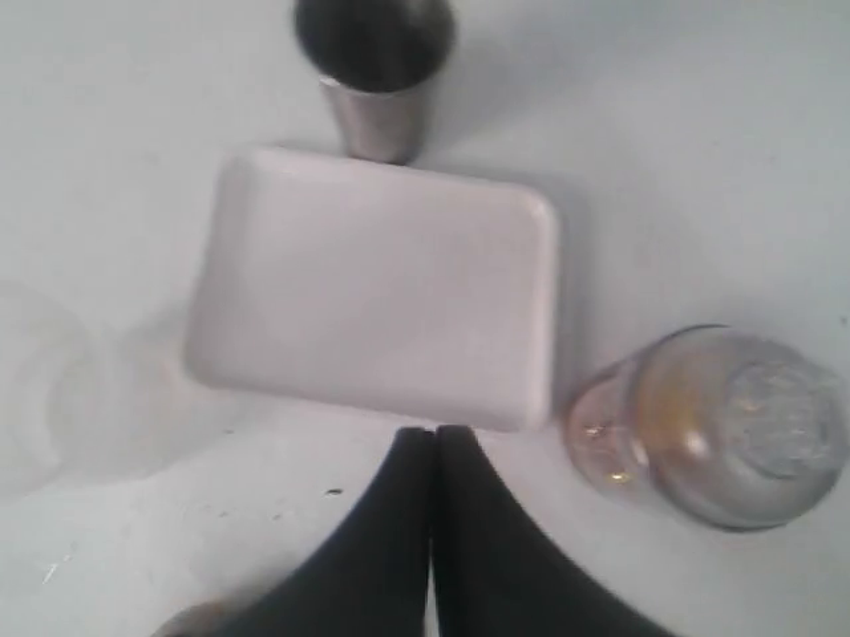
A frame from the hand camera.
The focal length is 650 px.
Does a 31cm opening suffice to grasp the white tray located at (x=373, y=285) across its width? yes
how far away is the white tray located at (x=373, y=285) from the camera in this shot Somewhere near 451mm.
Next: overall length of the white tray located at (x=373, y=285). It measures roughly 239mm.
